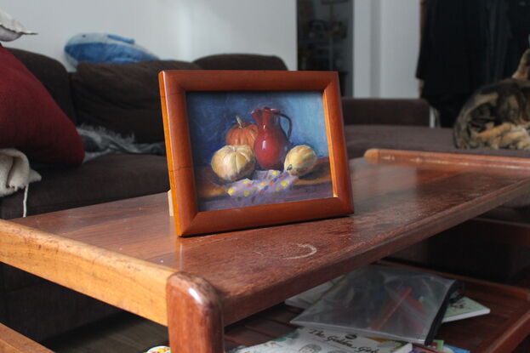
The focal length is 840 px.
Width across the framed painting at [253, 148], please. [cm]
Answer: 20.9 cm
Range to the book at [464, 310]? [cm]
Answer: 126.3 cm
